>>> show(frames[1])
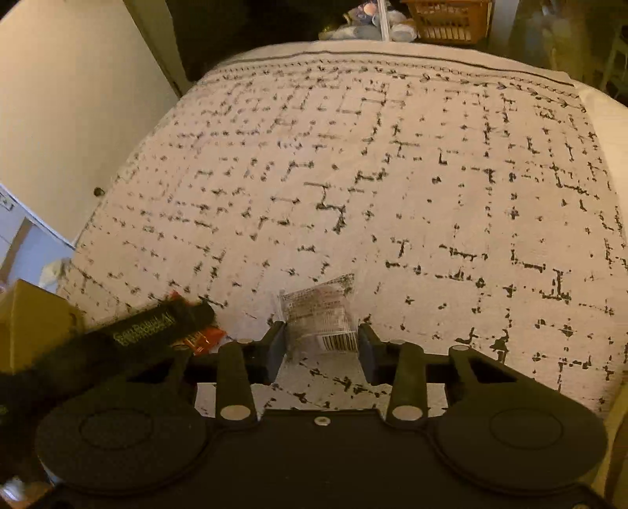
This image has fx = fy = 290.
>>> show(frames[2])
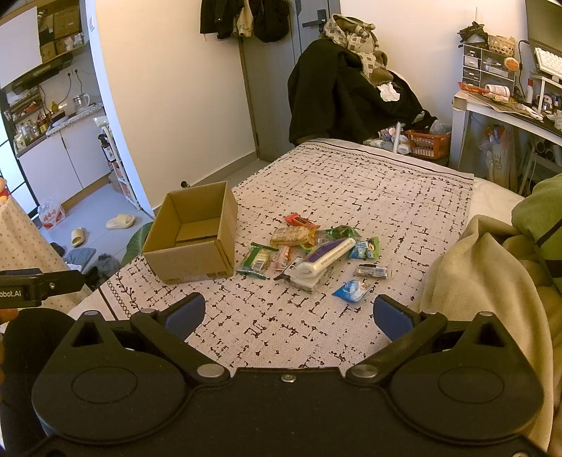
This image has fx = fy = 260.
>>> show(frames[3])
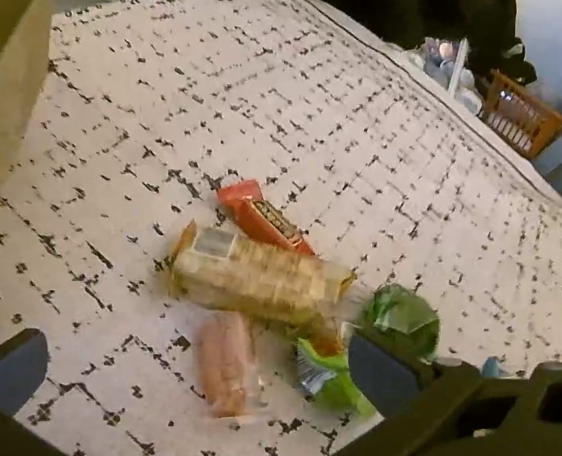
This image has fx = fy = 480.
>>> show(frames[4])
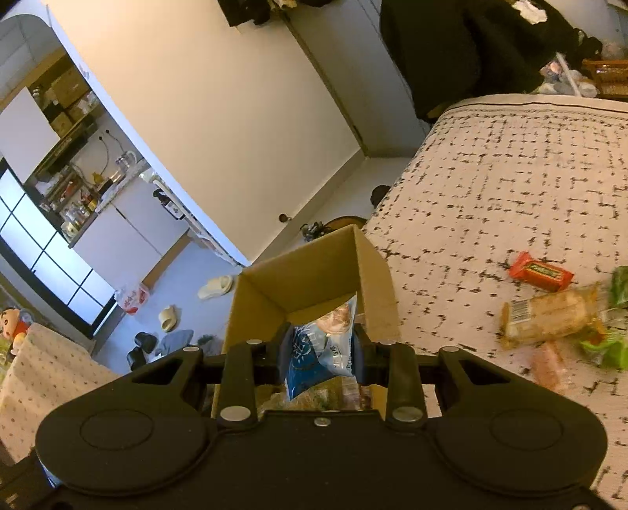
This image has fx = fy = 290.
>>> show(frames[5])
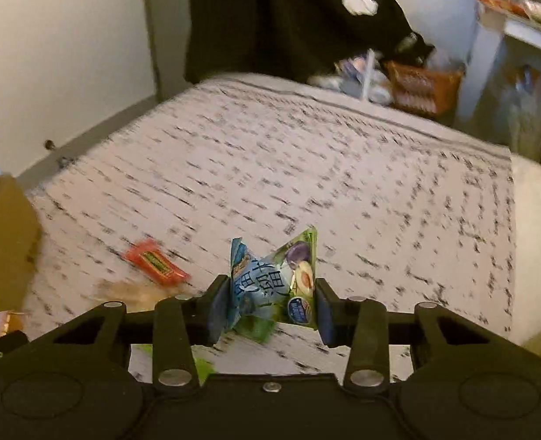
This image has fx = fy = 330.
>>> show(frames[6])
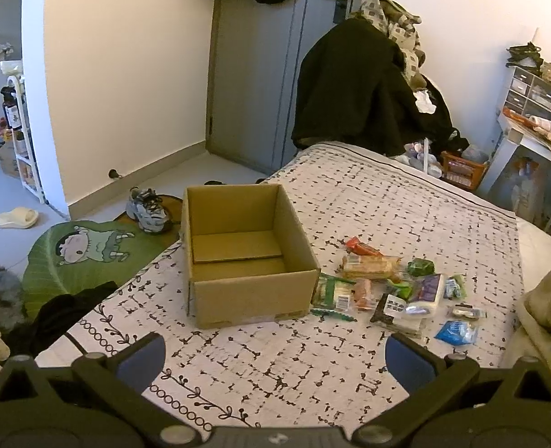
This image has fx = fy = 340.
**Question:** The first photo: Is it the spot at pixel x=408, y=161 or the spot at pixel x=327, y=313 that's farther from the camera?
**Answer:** spot at pixel x=408, y=161

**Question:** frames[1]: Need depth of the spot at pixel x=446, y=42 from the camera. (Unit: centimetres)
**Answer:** 32.8

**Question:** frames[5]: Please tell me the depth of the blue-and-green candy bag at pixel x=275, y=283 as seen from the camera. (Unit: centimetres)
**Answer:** 11.4

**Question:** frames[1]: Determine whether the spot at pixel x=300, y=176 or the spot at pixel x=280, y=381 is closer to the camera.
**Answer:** spot at pixel x=280, y=381

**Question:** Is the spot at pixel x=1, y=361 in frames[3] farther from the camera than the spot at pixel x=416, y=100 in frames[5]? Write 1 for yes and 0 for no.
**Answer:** 0

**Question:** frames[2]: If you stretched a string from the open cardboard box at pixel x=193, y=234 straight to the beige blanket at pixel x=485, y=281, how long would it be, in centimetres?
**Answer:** 54.7

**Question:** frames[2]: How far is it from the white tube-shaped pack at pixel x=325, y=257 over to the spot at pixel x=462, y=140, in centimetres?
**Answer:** 65.0

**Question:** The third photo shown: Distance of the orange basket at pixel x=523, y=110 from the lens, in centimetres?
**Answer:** 59.7

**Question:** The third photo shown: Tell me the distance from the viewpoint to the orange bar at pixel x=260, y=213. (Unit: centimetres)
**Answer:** 28.1

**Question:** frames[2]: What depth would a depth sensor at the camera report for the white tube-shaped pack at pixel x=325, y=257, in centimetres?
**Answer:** 37.9

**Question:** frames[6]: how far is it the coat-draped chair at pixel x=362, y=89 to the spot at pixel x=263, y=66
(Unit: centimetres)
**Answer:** 81.2

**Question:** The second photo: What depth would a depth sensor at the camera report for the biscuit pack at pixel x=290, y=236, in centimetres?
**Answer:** 48.1

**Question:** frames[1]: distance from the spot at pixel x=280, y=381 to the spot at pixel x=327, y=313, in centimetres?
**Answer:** 6.7

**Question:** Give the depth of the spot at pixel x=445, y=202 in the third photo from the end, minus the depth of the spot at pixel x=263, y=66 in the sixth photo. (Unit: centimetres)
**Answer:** -110.1

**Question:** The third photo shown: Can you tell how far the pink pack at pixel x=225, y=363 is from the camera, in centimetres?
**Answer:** 20.4

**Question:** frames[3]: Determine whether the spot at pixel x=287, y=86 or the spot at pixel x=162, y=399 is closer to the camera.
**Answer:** spot at pixel x=162, y=399

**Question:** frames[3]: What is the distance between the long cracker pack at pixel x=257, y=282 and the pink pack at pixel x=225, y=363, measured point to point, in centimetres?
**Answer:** 4.1

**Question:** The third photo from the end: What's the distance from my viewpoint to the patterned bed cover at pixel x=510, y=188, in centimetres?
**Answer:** 30.8

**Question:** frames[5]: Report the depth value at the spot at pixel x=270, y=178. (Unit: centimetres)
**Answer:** 38.1

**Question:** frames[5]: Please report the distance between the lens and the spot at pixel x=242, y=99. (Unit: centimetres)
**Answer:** 51.9

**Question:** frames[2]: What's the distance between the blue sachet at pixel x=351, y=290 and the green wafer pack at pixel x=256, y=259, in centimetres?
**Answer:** 18.1

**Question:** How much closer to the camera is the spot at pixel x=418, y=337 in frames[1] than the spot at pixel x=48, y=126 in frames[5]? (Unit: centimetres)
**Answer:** 92.3

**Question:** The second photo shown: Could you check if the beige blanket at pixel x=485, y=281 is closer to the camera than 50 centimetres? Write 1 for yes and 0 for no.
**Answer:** 1

